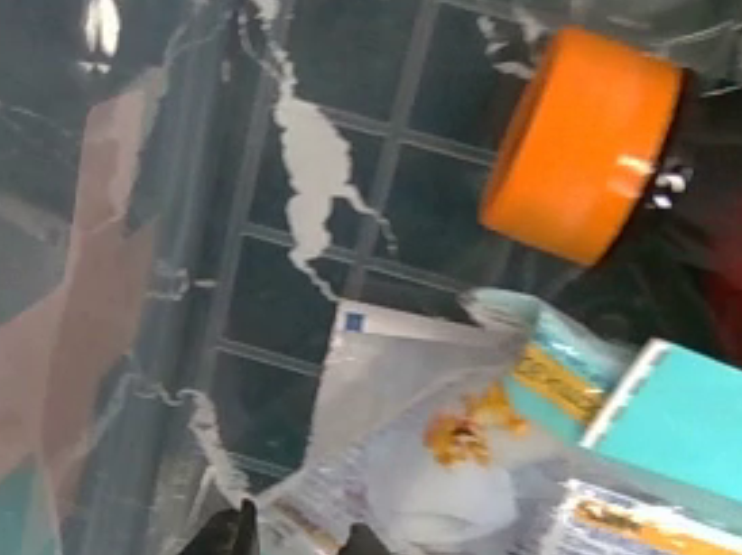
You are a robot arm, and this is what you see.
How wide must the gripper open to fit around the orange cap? ~18 mm
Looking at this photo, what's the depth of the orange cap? ~132 mm
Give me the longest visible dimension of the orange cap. ~27 mm
